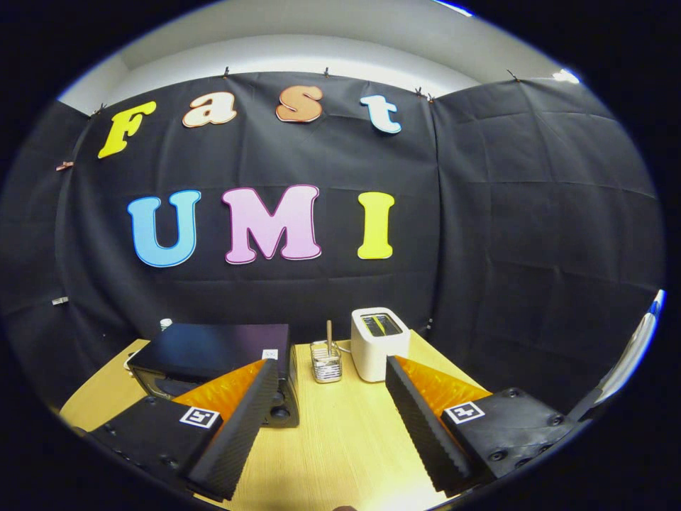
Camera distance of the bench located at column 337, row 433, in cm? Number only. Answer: 32.7
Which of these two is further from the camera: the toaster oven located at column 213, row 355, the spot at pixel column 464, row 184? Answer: spot at pixel column 464, row 184
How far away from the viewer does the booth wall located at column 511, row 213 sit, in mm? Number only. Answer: 816
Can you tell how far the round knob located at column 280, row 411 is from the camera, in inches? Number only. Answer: 13.2
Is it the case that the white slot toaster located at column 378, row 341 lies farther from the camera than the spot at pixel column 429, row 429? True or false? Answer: true
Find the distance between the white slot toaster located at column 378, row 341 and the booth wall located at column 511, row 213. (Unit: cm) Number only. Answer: 86.8
